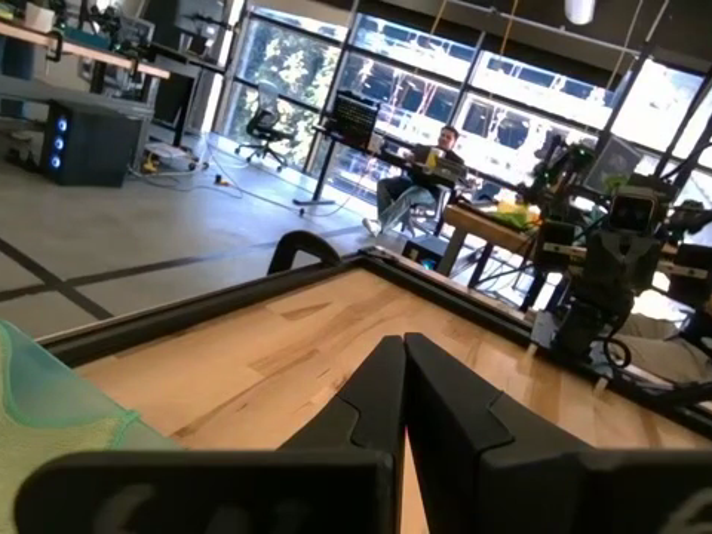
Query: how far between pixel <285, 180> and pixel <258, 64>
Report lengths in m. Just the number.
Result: 1.21
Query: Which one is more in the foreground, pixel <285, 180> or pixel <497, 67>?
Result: pixel <497, 67>
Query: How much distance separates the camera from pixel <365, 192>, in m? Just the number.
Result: 4.43
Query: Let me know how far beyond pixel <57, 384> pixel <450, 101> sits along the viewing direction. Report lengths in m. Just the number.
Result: 3.92
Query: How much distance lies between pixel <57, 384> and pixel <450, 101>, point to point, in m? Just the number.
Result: 4.30
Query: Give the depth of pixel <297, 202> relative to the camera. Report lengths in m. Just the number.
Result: 4.45
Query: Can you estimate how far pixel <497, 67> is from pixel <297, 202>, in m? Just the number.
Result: 2.07
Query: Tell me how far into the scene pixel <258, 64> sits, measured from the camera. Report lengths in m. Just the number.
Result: 4.85
